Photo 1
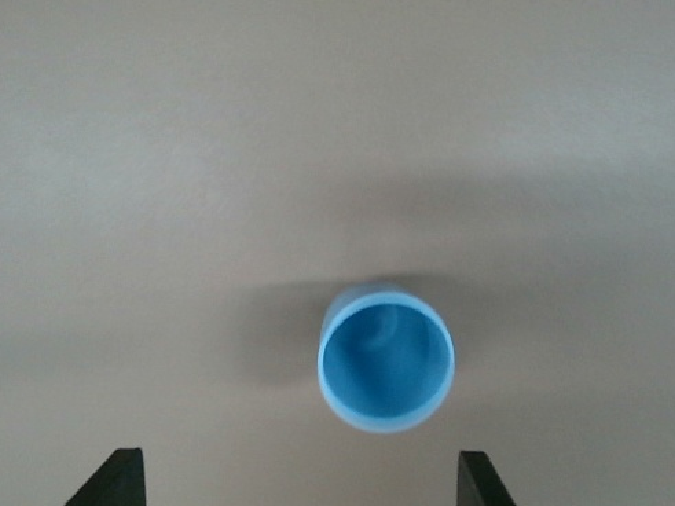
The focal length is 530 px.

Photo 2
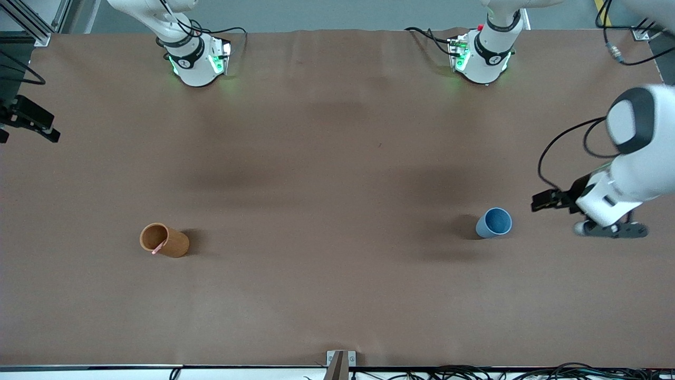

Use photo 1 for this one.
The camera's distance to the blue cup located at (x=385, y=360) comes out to 37.9 centimeters.
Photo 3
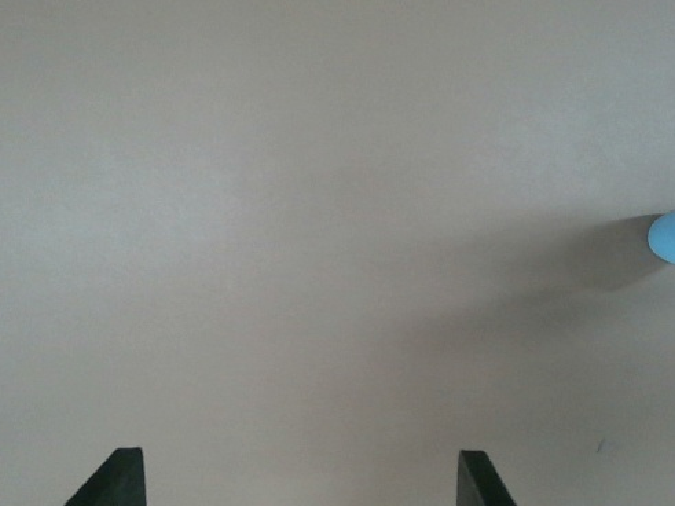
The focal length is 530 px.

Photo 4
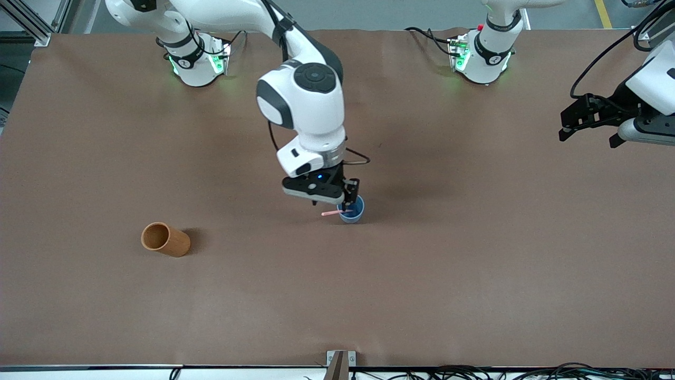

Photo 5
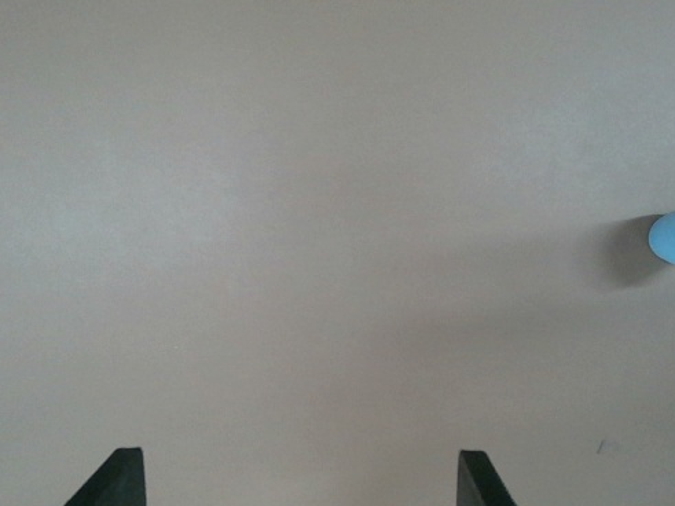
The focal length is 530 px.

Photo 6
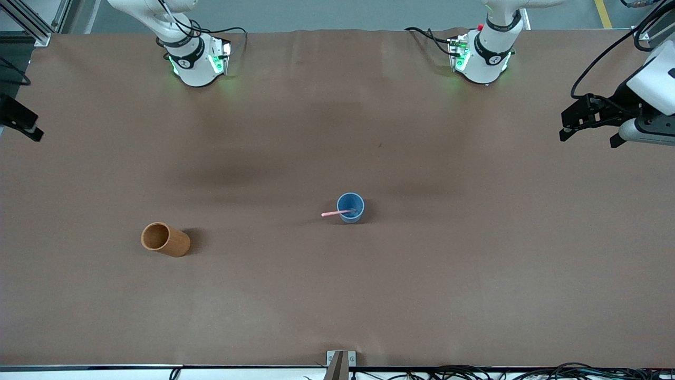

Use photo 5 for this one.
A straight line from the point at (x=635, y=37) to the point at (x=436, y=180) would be 28.0 centimeters long.
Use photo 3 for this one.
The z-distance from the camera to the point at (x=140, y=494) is 14.8 centimeters.
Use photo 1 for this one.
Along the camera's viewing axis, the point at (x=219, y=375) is 39.2 centimeters out.
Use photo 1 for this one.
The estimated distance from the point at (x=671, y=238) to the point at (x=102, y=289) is 42.4 centimeters.
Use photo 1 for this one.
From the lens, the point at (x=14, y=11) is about 35.3 centimeters away.
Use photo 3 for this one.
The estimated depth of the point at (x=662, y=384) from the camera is 64.1 centimeters.
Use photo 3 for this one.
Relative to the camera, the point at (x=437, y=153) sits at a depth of 62.1 centimeters.
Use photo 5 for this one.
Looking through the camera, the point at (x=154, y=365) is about 62.1 centimeters away.
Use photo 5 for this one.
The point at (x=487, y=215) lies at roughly 62.6 centimeters from the camera.
